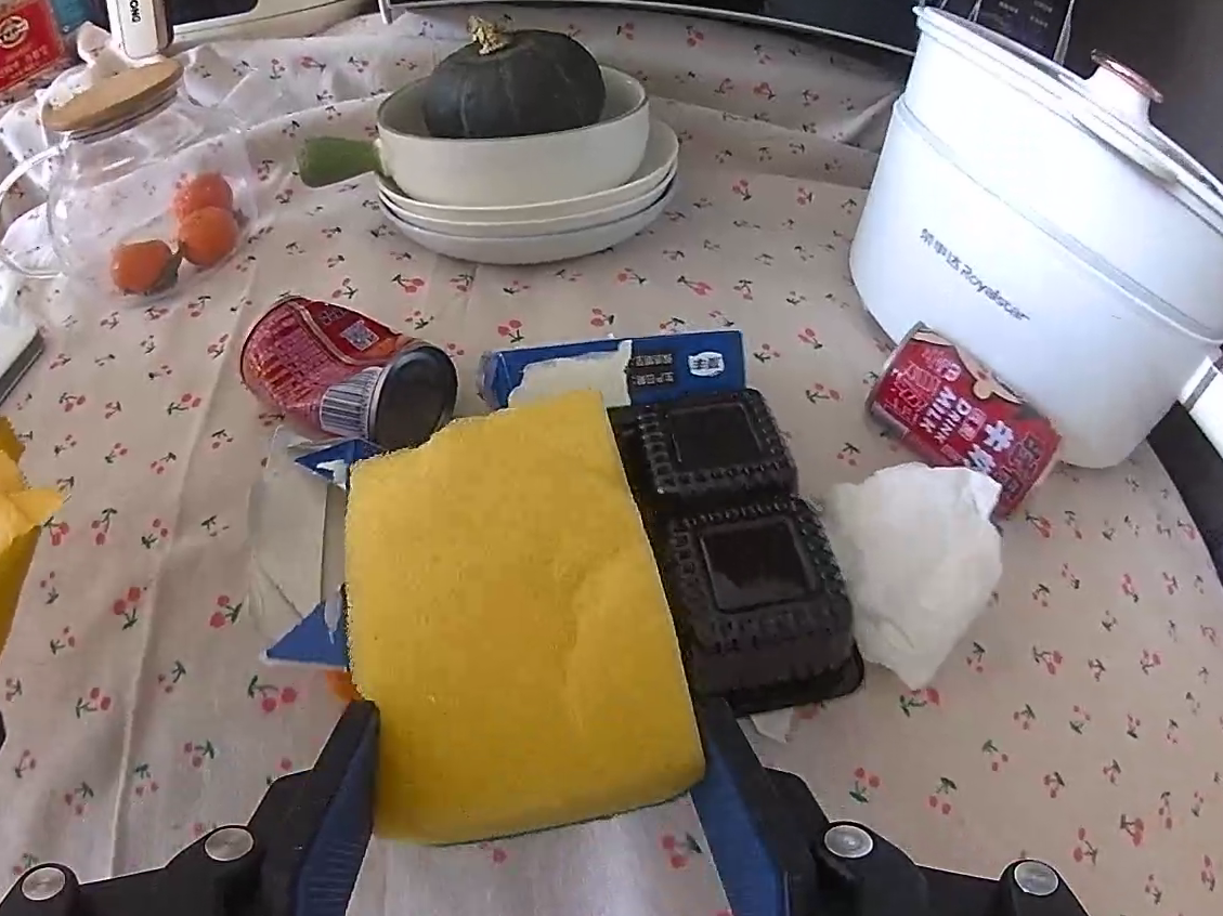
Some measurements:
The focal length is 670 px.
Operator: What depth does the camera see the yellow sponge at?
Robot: 11.8cm
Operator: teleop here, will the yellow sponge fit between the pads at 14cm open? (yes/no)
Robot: yes
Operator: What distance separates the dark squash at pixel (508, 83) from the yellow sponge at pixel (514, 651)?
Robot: 29.4cm
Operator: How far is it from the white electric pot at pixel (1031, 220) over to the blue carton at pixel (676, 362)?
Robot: 17.3cm
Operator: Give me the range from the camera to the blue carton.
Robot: 22.4cm
